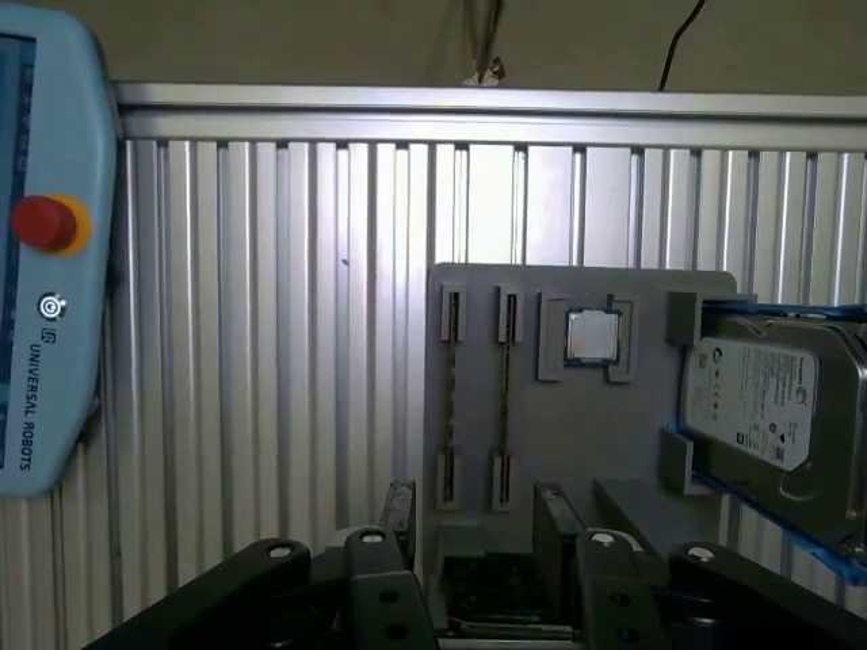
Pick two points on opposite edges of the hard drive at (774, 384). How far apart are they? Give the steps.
True size ~ 10.2 cm
Edges: (772, 517), (776, 313)
Size in the image = sqrt((776 - 772)**2 + (517 - 313)**2) = 204 px
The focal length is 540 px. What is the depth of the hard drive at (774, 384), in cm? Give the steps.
Depth = focal length * true size / size in the image = 540 * 10.2 / 204 = 27.0 cm
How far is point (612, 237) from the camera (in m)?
0.359
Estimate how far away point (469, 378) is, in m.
0.359
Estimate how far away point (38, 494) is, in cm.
33.5
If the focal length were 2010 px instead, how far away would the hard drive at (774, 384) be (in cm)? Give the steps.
Depth = focal length * true size / size in the image = 2010 * 10.2 / 204 = 100.5 cm
